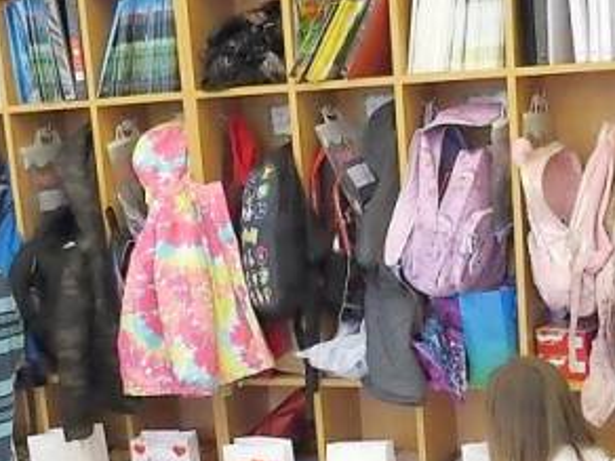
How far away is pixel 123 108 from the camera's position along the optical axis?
3.92 m

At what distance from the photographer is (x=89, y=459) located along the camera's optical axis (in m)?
3.90

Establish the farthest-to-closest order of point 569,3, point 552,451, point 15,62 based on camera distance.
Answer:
point 15,62 > point 569,3 > point 552,451

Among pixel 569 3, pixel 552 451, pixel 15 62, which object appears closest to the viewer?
pixel 552 451

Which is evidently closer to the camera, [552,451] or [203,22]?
[552,451]

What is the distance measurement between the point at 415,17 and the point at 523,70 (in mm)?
370

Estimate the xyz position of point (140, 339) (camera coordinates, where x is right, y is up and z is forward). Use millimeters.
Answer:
(-528, -346, 3632)

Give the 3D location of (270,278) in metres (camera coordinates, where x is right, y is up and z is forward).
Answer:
(-0.11, -0.15, 3.51)

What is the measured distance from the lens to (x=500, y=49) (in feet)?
10.8

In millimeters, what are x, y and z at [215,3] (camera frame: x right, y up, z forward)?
(-302, 753, 3776)

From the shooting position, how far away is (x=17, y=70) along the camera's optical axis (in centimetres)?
389

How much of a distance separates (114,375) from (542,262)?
4.80 ft

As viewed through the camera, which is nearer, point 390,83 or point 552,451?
point 552,451

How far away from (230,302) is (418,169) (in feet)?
2.40

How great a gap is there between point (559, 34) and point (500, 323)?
34.0 inches

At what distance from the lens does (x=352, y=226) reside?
3.57 m

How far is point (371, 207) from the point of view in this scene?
3.44 m

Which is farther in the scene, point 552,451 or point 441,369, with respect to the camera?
point 441,369

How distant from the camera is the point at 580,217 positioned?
3238 mm

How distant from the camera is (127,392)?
3.68 metres

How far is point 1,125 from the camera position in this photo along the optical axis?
4.19m

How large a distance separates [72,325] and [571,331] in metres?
1.60

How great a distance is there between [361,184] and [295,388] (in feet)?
2.76
